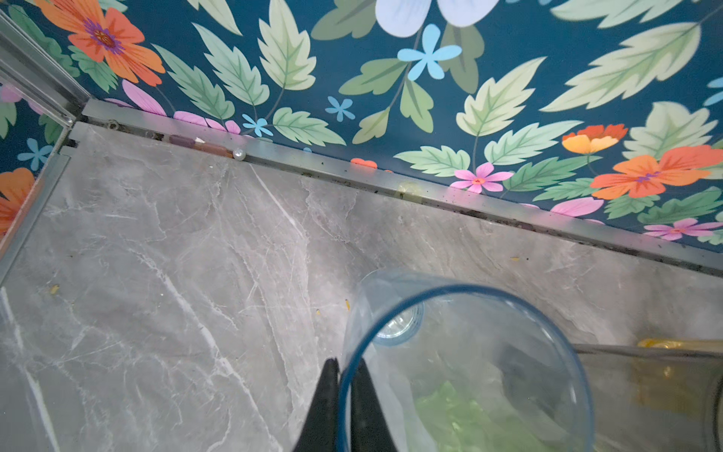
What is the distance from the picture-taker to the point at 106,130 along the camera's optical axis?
0.881ft

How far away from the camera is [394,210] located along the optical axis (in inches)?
10.88

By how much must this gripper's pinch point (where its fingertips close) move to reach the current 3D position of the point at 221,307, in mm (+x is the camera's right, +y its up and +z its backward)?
(-116, -18, -142)

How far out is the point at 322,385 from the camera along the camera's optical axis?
7.7cm

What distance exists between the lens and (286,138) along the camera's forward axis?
0.945 ft

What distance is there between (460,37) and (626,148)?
0.177 meters

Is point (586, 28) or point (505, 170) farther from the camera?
point (505, 170)

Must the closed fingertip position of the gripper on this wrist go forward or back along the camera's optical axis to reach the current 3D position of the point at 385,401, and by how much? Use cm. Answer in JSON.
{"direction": "forward", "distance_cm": 6.2}

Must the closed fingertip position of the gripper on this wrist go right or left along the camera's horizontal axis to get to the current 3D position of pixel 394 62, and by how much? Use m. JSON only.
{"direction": "right", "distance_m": 0.036}

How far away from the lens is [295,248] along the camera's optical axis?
256 mm

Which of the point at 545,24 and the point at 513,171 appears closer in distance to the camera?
the point at 545,24

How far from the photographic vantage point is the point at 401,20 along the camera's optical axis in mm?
159

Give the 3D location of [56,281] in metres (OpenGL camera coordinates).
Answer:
(-0.263, -0.045, -0.228)

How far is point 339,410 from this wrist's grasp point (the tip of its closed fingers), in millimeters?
28

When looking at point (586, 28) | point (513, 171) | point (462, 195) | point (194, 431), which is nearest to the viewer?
point (586, 28)

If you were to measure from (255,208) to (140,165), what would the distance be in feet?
0.416

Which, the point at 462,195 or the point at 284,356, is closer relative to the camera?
the point at 284,356

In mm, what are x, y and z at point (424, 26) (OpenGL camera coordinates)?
(49, 119, -159)

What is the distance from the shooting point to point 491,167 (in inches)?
10.44

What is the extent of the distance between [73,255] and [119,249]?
3.9 cm

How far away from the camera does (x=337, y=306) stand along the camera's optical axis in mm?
246

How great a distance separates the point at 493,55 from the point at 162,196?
1.010 feet

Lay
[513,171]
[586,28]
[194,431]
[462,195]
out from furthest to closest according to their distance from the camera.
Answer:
[462,195] > [513,171] > [194,431] > [586,28]

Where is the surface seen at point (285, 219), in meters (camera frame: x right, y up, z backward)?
(-0.063, 0.008, -0.263)

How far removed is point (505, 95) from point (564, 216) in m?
0.211

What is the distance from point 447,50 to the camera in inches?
6.66
